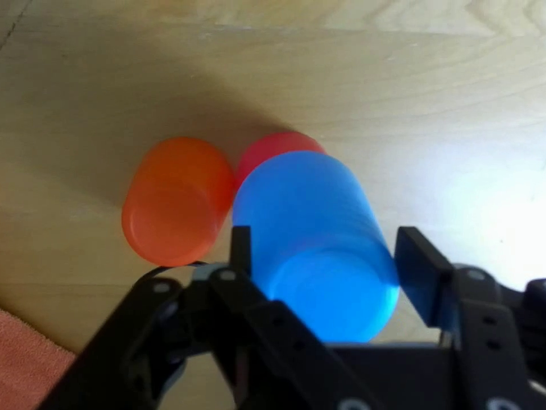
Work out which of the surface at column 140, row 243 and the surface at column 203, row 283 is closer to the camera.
The surface at column 203, row 283

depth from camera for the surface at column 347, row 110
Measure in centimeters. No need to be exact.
~31 cm

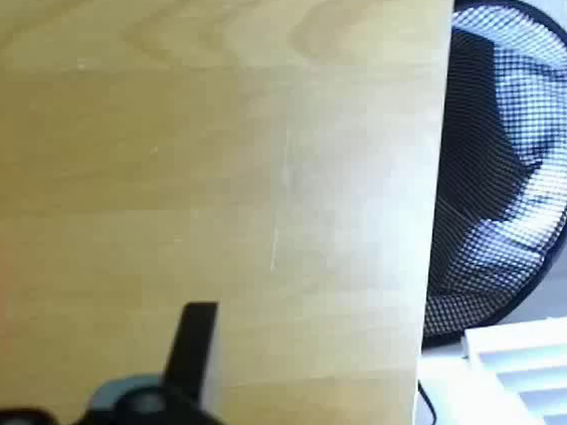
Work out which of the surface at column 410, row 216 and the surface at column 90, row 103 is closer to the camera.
The surface at column 90, row 103

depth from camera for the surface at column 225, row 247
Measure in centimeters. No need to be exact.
~44 cm

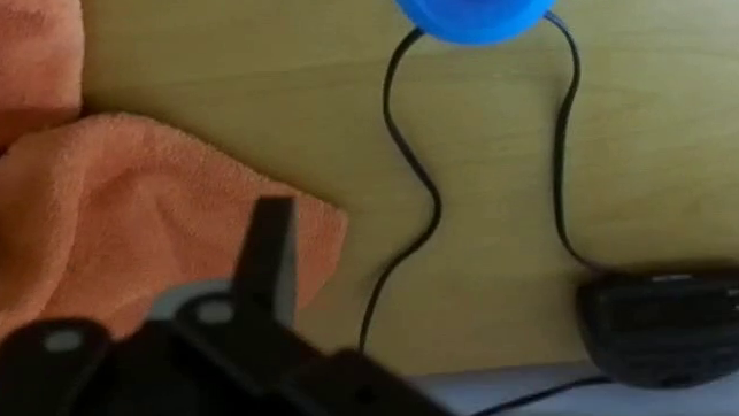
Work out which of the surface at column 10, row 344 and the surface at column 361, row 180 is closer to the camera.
The surface at column 10, row 344

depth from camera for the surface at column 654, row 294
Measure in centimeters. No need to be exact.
~47 cm

